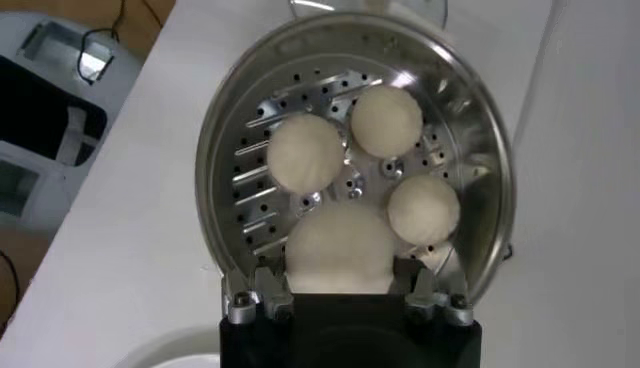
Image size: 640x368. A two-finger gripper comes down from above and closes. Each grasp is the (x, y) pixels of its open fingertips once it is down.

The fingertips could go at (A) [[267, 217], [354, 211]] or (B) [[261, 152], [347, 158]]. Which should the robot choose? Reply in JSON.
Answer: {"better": "B", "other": "misses"}

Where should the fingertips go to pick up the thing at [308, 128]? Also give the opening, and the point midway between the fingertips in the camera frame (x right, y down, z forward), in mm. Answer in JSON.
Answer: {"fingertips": [[267, 126], [341, 183]], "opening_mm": 90, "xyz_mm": [-18, -29, 318]}

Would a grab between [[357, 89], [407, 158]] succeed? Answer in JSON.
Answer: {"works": true}

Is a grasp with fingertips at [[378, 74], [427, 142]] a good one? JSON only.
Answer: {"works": false, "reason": "slips"}

